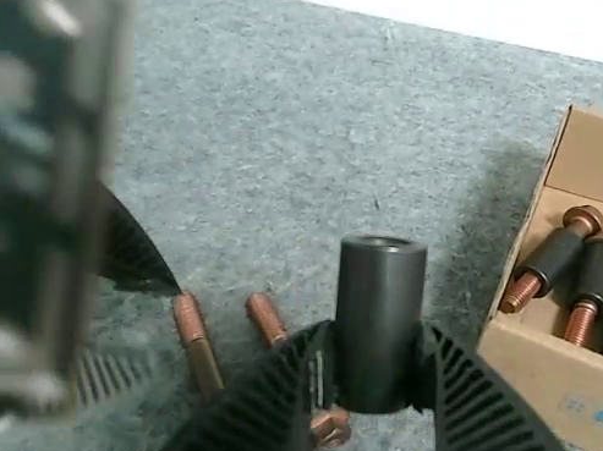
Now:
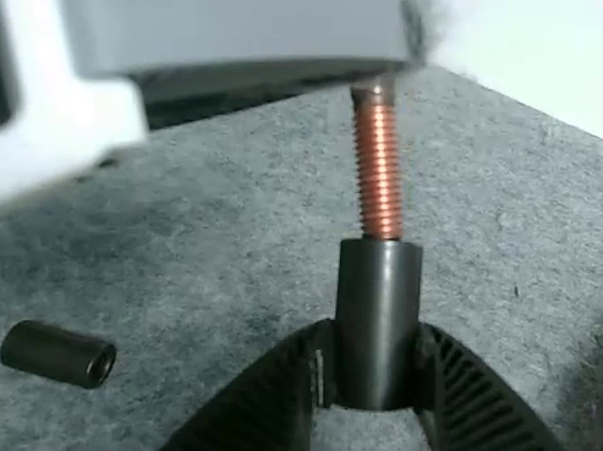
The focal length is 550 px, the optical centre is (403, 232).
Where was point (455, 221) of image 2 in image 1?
[304, 151]
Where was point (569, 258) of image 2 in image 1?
[427, 158]
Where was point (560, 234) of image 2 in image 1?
[415, 136]
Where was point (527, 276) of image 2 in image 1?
[386, 186]
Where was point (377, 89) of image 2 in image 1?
moved
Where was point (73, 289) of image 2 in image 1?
out of view
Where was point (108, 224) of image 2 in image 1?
out of view
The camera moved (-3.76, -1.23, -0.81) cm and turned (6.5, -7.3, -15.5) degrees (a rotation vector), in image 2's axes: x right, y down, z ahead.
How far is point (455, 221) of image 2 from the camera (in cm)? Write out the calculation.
In image 1: (304, 151)
Lens distortion: small
With the camera's turn undone = (304, 151) rotated by (-6.5, 7.3, 15.5) degrees = (391, 200)
Parallax in x = 391 - 455 = -64 px
Pixels from centre = 391 - 403 = -12 px
Depth = (focal length * move right - pixels from centre * move ahead) / parallax = (550 * (-3.76) - (-12) * (-0.81)) / (-64) = (-2068 - 9.72) / (-64) = -2077.72 / (-64) = 32.5 cm
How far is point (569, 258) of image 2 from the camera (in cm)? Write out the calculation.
In image 1: (427, 158)
Lens distortion: small
With the camera's turn undone = (427, 158) rotated by (-6.5, 7.3, 15.5) degrees = (507, 238)
Parallax in x = 507 - 569 = -62 px
Pixels from centre = 507 - 403 = 104 px
Depth = (focal length * move right - pixels from centre * move ahead) / parallax = (550 * (-3.76) - 104 * (-0.81)) / (-62) = (-2068 - (-84.24)) / (-62) = -1983.76 / (-62) = 32.0 cm
